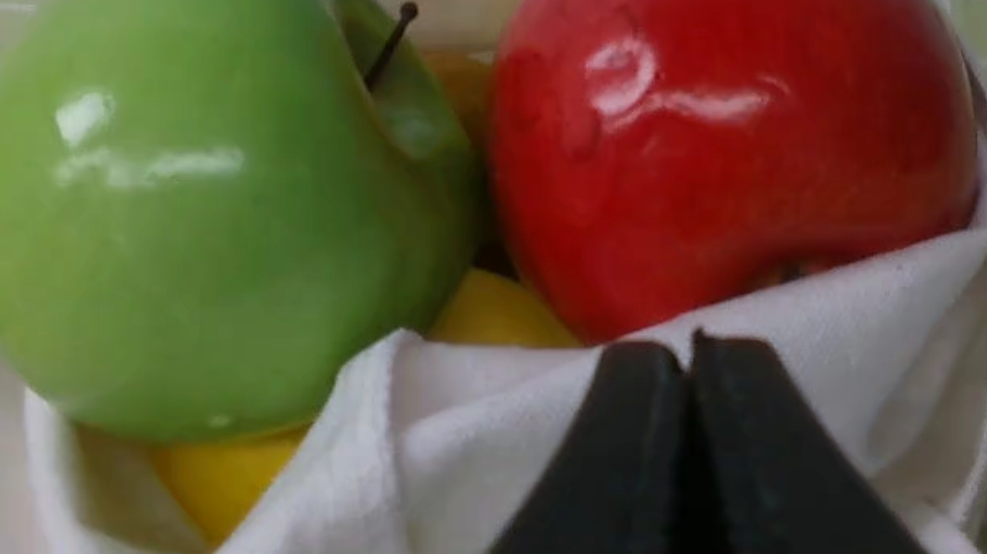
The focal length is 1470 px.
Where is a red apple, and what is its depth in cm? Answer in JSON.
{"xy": [733, 110], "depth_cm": 20.6}
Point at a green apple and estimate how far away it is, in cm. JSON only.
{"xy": [222, 208], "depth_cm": 20.9}
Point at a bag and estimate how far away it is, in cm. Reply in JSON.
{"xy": [34, 532], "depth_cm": 22.5}
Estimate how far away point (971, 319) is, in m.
0.24
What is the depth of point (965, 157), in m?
0.22
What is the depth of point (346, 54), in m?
0.22
